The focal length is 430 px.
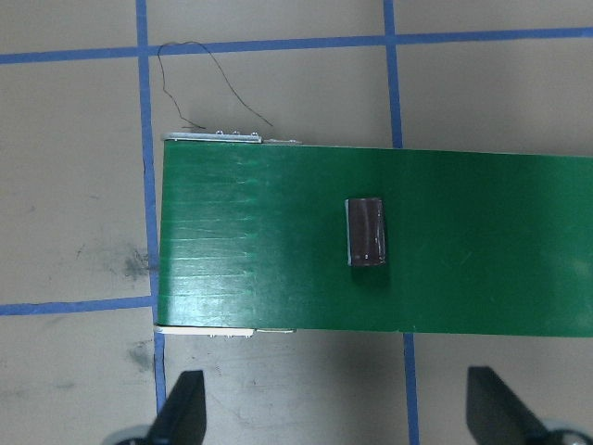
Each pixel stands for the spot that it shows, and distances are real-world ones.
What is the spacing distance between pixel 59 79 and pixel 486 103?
16.47 inches

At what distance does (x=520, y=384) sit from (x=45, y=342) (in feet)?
1.52

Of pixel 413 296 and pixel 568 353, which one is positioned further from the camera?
pixel 568 353

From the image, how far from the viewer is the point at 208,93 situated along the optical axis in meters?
0.42

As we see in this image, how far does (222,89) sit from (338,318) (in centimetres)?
24.4

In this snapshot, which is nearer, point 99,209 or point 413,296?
point 413,296

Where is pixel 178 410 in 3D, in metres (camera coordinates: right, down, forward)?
(-0.034, 0.052, 0.119)

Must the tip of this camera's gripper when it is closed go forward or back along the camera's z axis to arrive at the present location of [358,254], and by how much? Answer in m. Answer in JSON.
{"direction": "forward", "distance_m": 0.176}

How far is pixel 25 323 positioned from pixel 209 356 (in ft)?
0.59

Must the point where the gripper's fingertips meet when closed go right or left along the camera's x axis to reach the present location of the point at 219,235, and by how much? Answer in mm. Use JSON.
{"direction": "left", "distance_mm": 78}

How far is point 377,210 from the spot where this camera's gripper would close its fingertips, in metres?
0.20

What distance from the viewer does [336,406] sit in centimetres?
41.7

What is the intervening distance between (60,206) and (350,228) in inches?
11.05

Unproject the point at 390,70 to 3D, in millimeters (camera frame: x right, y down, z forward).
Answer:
(89, -149, 422)

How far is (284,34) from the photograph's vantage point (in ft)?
1.38

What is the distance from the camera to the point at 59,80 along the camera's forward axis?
41.3 cm

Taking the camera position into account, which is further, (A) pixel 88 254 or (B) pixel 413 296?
(A) pixel 88 254

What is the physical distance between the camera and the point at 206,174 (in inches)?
13.64

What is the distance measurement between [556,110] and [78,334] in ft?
1.70

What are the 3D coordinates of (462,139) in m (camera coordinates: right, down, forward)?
(0.160, -0.081, 0.423)

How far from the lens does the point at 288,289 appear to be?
0.35 meters

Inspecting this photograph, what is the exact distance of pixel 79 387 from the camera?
1.343 ft

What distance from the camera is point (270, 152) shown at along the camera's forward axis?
349 millimetres

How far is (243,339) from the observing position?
0.41 metres

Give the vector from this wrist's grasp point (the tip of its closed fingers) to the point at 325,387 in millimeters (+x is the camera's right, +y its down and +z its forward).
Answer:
(13, 102, 256)
